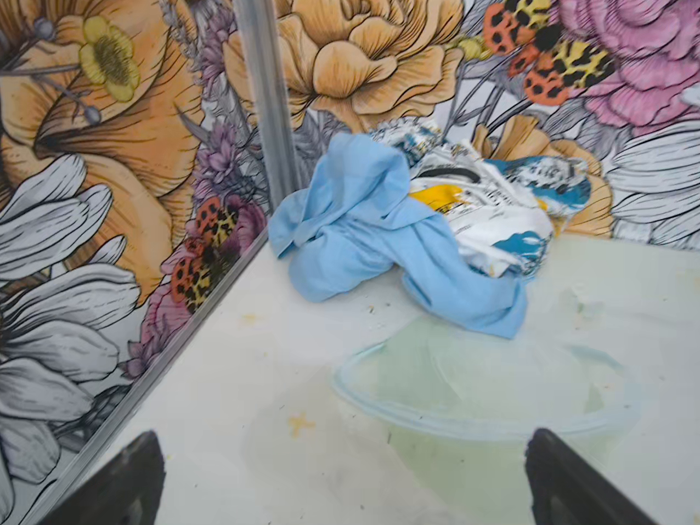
The separation between the fingertips and the blue cloth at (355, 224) measures 31.1 cm.
